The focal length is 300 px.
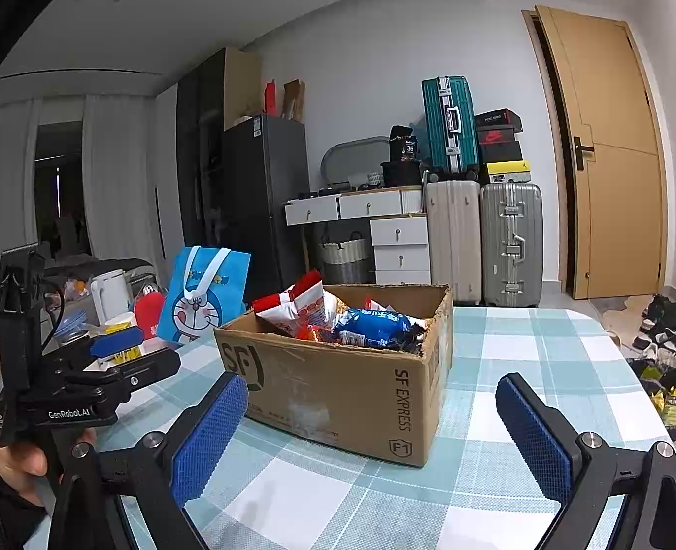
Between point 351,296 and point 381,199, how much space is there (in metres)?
1.487

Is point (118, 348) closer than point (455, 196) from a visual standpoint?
Yes

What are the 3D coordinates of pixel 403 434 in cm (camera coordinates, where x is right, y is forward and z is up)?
(4.4, 18.7, -11.1)

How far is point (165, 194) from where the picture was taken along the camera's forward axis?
9.277 ft

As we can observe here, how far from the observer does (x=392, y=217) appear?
1.746 metres

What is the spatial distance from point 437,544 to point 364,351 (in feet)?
0.452

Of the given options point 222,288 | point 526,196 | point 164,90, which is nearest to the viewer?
point 222,288

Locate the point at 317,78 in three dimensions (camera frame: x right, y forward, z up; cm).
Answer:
(-22.1, 220.5, 168.4)

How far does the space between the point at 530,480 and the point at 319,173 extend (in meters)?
2.484

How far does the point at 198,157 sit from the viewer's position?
247.2cm

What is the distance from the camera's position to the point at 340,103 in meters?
2.171

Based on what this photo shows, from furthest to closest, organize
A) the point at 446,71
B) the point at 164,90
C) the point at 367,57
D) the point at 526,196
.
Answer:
the point at 164,90 > the point at 367,57 > the point at 446,71 > the point at 526,196

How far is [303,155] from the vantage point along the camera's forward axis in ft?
7.767

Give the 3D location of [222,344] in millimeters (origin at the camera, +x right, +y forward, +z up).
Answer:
(-108, 261, -62)

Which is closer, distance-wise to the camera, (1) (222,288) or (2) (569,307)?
(1) (222,288)

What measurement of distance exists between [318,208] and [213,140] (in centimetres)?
132.4

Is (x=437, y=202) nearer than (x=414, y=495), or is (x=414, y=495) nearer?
(x=414, y=495)

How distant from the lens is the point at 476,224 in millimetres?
1492

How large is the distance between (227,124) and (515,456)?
2.733 m

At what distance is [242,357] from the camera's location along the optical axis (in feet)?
0.821

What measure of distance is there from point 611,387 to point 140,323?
41.84 inches

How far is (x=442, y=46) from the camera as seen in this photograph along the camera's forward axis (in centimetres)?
167.4

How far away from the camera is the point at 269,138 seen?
2.033m
